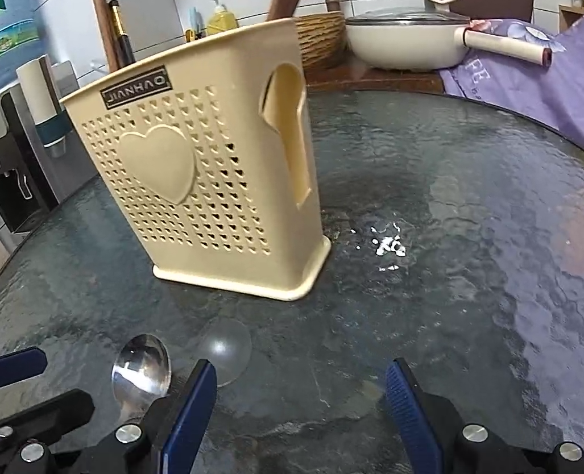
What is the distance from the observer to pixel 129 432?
6.8cm

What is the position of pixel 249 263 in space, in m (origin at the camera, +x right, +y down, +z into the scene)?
(-0.026, 0.016, 0.211)

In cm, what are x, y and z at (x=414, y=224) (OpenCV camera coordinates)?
(9.2, -1.1, 25.3)

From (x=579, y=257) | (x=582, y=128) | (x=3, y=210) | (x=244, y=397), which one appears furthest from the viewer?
(x=3, y=210)

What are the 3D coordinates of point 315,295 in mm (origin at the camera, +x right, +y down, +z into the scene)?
(15, 37, 216)

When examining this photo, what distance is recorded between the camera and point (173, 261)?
24.4 cm

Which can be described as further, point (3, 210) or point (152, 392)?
point (3, 210)

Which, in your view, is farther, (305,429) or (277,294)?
(277,294)

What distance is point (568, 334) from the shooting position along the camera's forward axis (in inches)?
5.84

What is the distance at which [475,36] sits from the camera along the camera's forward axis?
0.53 metres

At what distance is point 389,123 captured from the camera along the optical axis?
433 millimetres

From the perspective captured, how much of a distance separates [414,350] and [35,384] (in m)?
0.27

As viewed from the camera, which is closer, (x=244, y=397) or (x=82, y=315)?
(x=244, y=397)

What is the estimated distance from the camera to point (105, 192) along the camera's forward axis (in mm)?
460

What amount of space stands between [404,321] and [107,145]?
20.3 cm

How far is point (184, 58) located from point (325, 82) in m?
0.61

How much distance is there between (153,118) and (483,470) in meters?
0.19

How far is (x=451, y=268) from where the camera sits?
210 mm

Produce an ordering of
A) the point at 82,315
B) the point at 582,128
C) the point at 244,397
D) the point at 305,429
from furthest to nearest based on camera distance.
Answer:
1. the point at 582,128
2. the point at 82,315
3. the point at 244,397
4. the point at 305,429

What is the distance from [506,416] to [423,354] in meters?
0.06

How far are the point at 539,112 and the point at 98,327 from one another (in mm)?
728

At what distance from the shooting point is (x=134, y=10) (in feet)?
2.70

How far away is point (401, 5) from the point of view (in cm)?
87.8
